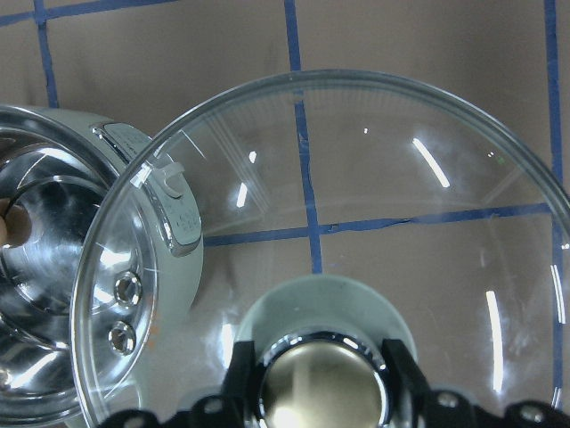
Q1. Are the camera and the surface at [340, 180] separated by more than 800 mm?
A1. Nope.

Q2. Depth estimate for the surface at [485, 63], please. Answer in a sentence.
A2. The surface at [485, 63] sits about 385 mm away.

Q3. Please compare the surface at [537, 407] and the surface at [79, 46] and say which is nearer to the camera. Tell me briefly.
A3. The surface at [537, 407].

Q4. how far the surface at [474, 44] from the surface at [13, 189]
Answer in a sentence.
A4. That's roughly 440 mm.

Q5. From this vantage point, how far off is the surface at [474, 44]? Answer in a sentence.
A5. It's about 383 mm away.

Q6. Compute the depth of the surface at [13, 189] in camera coordinates. Answer in a sentence.
A6. That's 370 mm.

Q7. How far off is the surface at [155, 275] from the surface at [79, 46]? Tell me briefly.
A7. Estimated: 258 mm.

